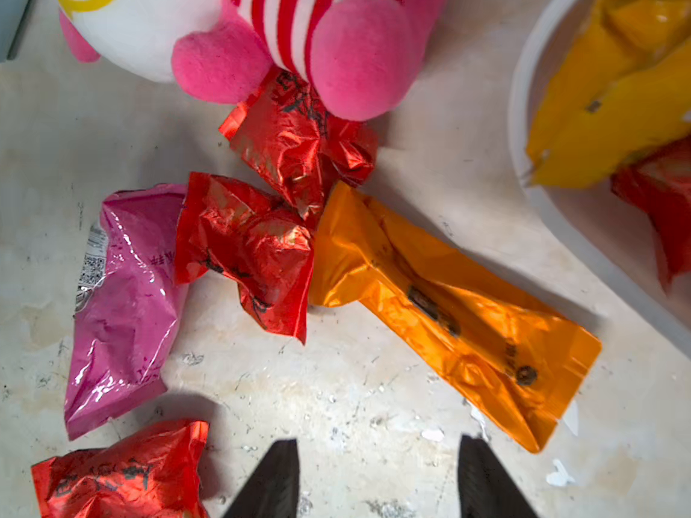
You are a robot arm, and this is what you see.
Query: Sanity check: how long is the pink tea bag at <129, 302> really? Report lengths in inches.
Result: 4.5 inches.
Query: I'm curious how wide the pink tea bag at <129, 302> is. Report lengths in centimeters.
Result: 5.6 centimeters.
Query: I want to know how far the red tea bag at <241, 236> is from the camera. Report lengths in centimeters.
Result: 19.4 centimeters.
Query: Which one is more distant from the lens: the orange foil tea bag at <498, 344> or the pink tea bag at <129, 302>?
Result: The pink tea bag.
